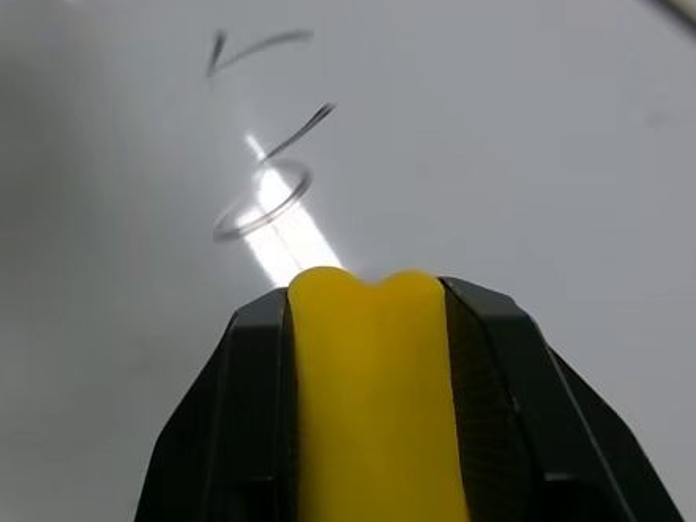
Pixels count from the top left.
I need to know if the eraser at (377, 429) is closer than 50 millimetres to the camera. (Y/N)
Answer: N
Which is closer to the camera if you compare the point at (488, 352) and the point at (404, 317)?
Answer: the point at (488, 352)
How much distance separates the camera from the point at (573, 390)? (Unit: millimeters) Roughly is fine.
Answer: 71 millimetres
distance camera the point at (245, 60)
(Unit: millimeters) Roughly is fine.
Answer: 149 millimetres
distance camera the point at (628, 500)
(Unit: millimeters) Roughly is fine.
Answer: 62 millimetres
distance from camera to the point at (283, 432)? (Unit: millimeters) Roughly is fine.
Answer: 65 millimetres
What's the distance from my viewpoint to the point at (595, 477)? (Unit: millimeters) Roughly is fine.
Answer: 63 millimetres
